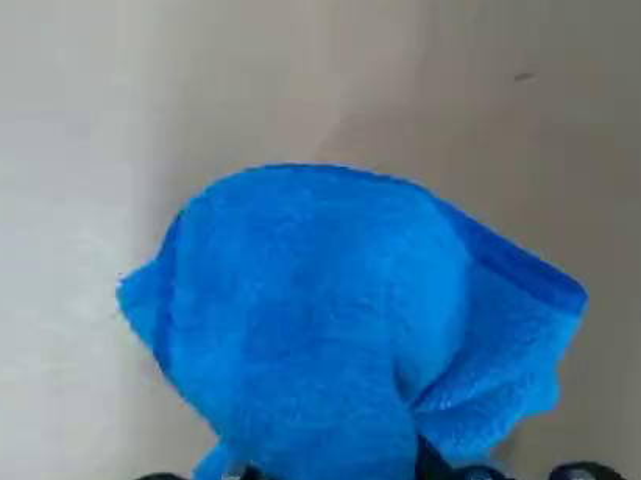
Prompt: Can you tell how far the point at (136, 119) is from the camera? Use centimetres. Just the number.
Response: 24.5

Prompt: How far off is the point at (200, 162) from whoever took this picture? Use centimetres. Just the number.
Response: 24.9

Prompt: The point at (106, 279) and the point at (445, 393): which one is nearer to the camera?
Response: point at (445, 393)

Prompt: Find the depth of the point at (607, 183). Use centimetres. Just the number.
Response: 25.9

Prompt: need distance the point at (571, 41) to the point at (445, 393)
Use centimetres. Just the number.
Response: 17.8

